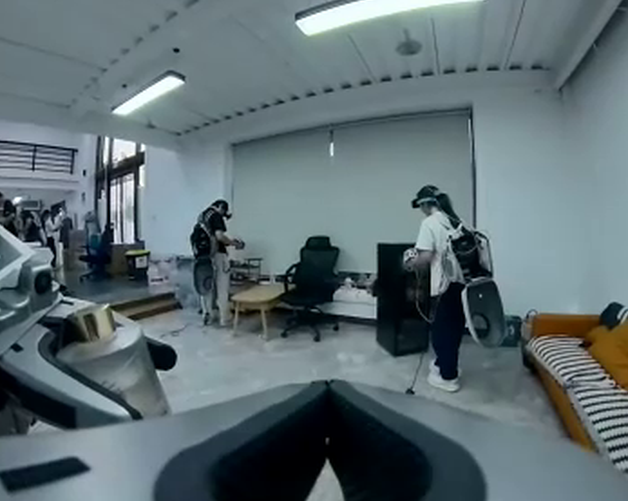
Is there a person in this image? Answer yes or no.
Yes

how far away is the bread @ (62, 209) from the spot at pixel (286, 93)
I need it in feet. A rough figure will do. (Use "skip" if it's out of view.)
skip

